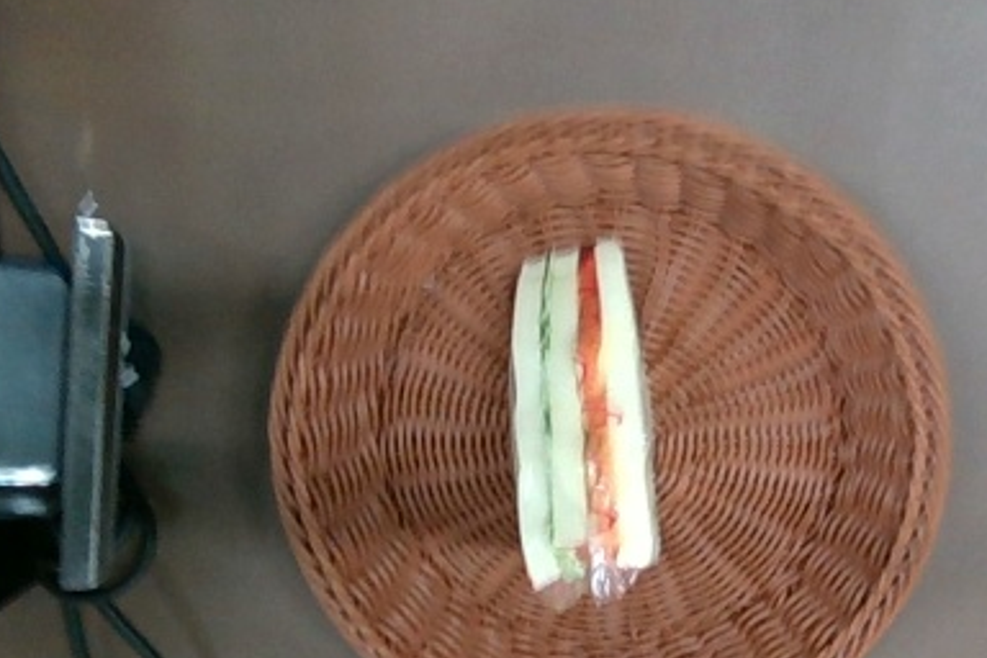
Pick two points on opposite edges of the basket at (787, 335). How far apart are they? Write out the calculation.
Physical size ≈ 29.0 cm
Edges: (271, 434), (947, 434)
Size in pixels = 947 − 271 = 676 px
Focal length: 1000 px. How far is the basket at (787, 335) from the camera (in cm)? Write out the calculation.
Distance = focal length × physical size ÷ size in pixels = 1000 × 29.0 ÷ 676 = 42.9 cm
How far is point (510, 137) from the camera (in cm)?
39.9
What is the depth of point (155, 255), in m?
0.466
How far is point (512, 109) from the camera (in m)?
0.447
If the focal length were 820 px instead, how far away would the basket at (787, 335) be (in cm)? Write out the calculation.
Distance = focal length × physical size ÷ size in pixels = 820 × 29.0 ÷ 676 = 35.2 cm
